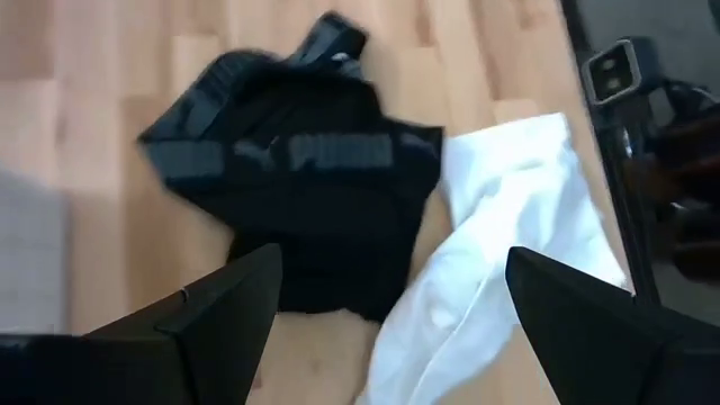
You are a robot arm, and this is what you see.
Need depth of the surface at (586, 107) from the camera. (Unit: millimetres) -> 348 millimetres or so.
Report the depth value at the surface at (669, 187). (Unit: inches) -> That's 13.2 inches.
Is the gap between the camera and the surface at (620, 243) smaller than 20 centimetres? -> nope
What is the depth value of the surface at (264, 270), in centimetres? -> That's 9.1 centimetres.
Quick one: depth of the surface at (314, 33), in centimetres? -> I'd estimate 30.0 centimetres.
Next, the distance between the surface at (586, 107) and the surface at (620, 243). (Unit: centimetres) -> roughly 13.2 centimetres
